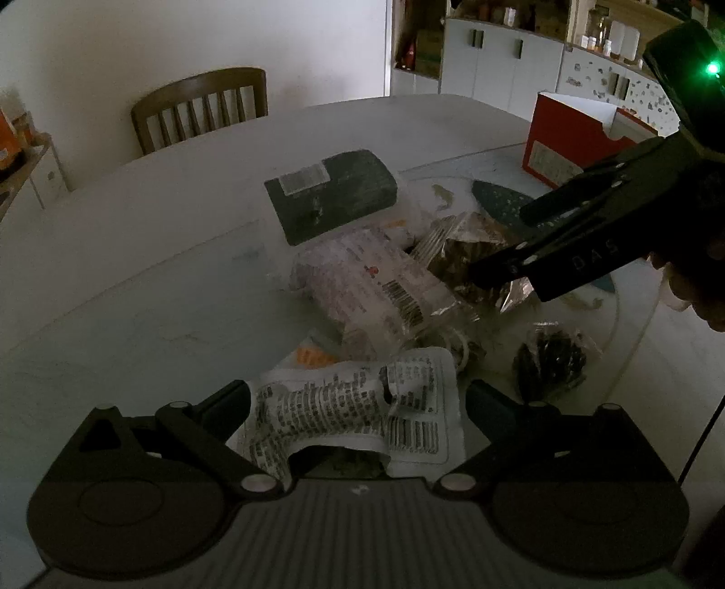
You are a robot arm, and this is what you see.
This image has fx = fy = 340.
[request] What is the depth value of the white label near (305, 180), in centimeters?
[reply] 21.3 centimeters
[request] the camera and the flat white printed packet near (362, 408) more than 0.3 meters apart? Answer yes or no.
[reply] no
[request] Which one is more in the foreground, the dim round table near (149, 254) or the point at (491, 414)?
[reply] the point at (491, 414)
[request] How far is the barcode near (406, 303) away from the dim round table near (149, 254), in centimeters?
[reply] 23.7 centimeters
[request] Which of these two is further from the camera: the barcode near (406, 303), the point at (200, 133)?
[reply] the point at (200, 133)
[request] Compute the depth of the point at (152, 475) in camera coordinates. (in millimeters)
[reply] 54 millimeters
